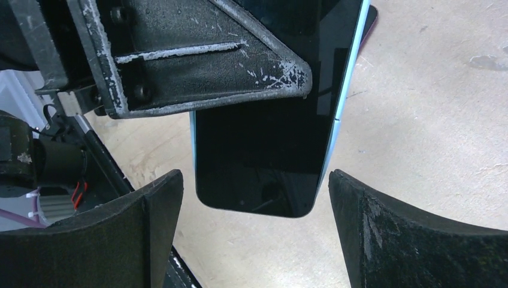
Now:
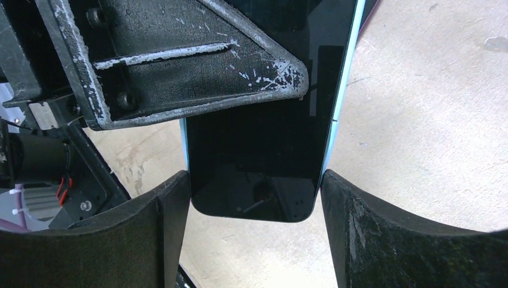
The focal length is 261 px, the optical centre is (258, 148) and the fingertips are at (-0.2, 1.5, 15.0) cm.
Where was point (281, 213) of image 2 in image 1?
[288, 209]
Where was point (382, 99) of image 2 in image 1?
[379, 111]
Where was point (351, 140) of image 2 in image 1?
[351, 148]
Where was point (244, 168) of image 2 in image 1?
[251, 164]
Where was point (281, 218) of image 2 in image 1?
[288, 212]
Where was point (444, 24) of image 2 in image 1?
[434, 44]
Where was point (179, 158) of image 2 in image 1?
[189, 164]
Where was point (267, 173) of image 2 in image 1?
[275, 170]
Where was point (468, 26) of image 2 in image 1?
[455, 46]
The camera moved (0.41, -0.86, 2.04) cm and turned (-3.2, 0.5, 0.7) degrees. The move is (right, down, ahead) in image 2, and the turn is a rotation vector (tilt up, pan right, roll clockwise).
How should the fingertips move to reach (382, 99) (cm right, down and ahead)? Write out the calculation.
Match in image 1: (379, 111)
Lens distortion: small
With the camera's turn undone = (379, 111) rotated by (3.2, -0.5, -0.7) degrees = (377, 95)
Shift in x = 377 - 382 = -5 px, too small to triangulate
Depth by eye ≈ 23.9 cm
Right of the camera = (x - centre x) × depth / focal length = (382 - 258) × 23.9 / 261 = 11.4 cm
Down from the camera = (y - centre y) × depth / focal length = (99 - 148) × 23.9 / 261 = -4.5 cm
Offset = (right, down, depth) - fingertips = (11.4, -4.5, 23.9) - (-0.2, 1.5, 15.0) = (11.6, -6.0, 8.9) cm
Between the fingers? no
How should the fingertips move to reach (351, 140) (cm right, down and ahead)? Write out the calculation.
Match in image 1: (351, 148)
Lens distortion: small
With the camera's turn undone = (351, 148) rotated by (3.2, -0.5, -0.7) degrees = (348, 132)
Shift in y = 132 - 140 = -8 px, too small to triangulate
Depth by eye ≈ 24.5 cm
Right of the camera = (x - centre x) × depth / focal length = (351 - 258) × 24.5 / 261 = 8.7 cm
Down from the camera = (y - centre y) × depth / focal length = (140 - 148) × 24.5 / 261 = -0.8 cm
Offset = (right, down, depth) - fingertips = (8.7, -0.8, 24.5) - (-0.2, 1.5, 15.0) = (8.9, -2.3, 9.5) cm
Between the fingers? no
